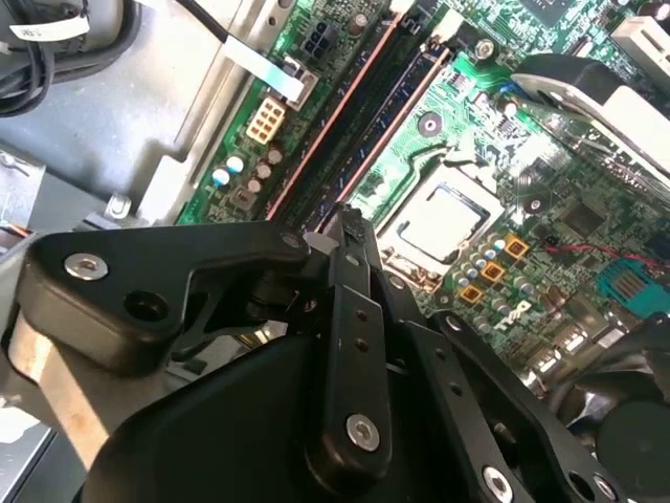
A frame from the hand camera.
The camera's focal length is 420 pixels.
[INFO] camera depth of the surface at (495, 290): 25 cm
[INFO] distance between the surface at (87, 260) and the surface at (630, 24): 22 cm
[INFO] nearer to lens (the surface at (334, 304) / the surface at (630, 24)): the surface at (334, 304)
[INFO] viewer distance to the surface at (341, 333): 8 cm
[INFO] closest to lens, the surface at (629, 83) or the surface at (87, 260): the surface at (87, 260)
